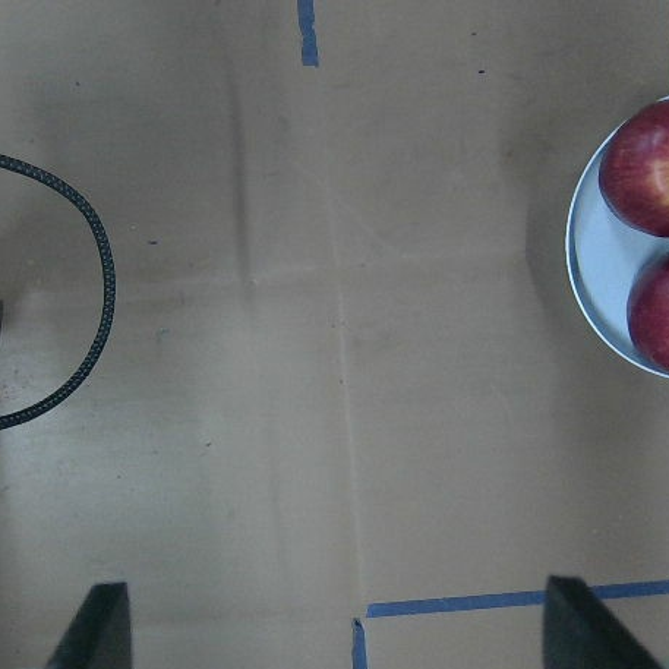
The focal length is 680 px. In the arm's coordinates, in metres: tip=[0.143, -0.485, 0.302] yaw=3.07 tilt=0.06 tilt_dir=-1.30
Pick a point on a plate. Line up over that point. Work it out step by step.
Plate: pixel (606, 252)
Going straight down, the gripper lands at: (313, 417)
Error right in the image ≈ 0.191 m
Error up in the image ≈ 0.106 m
Image right, in the arm's axes = (cos(yaw), sin(yaw)) = (cos(3.07), sin(3.07)) = (-0.997, 0.072)
Image up, in the arm's axes = (-sin(yaw), cos(yaw)) = (-0.072, -0.997)
Move = error right × image right + error up × image up = 0.191 × (-0.997, 0.072) + 0.106 × (-0.072, -0.997) = (-0.198, -0.092) m
Goal = tip + move = (0.143, -0.485) + (-0.198, -0.092) = (-0.055, -0.577) m
Distance to move = √((-0.198)² + (-0.092)²) = 0.218 m
Already lined up (within 0.02 m)? 0.218 ≥ 0.02, so no
